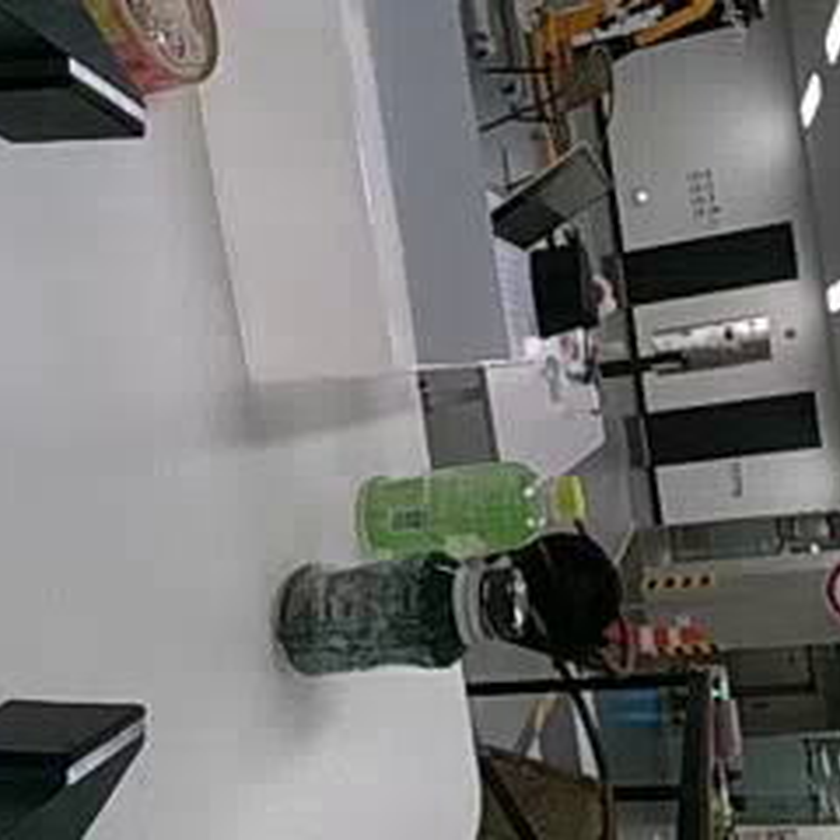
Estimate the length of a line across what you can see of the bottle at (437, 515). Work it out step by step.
Actual size ~ 15.9 cm
Opposite edges: (357, 526), (583, 497)
Apparent size = sqrt((583 - 357)**2 + (526 - 497)**2) = 228 px
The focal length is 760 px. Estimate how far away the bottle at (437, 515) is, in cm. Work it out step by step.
Depth = focal length * actual size / apparent size = 760 * 15.9 / 228 = 53.0 cm
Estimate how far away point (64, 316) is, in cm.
30.7
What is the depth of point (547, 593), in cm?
180.7
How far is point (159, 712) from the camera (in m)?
0.33
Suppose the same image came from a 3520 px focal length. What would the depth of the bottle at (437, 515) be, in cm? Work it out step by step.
Depth = focal length * actual size / apparent size = 3520 * 15.9 / 228 = 245.5 cm
